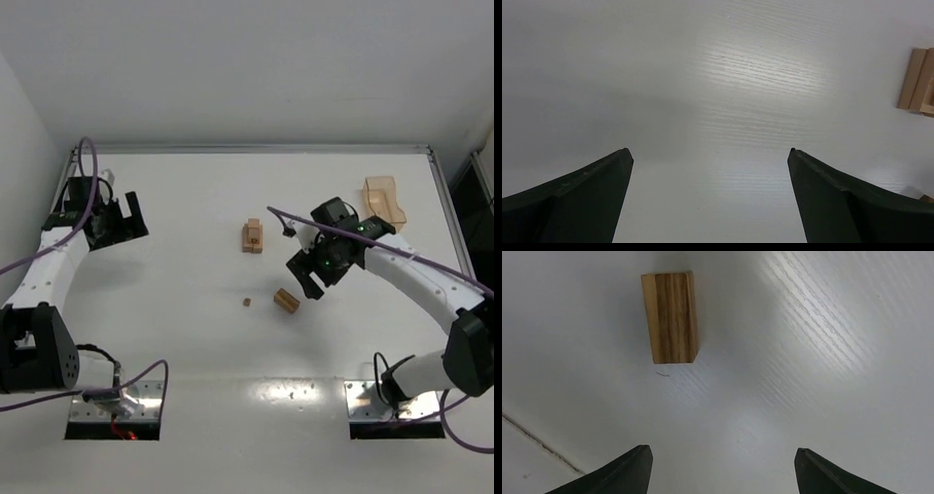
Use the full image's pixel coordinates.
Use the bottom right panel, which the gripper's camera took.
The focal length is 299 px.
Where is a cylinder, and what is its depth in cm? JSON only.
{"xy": [670, 317], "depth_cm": 19.9}
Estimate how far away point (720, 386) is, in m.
0.250
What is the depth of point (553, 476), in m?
0.303
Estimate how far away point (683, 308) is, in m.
0.195
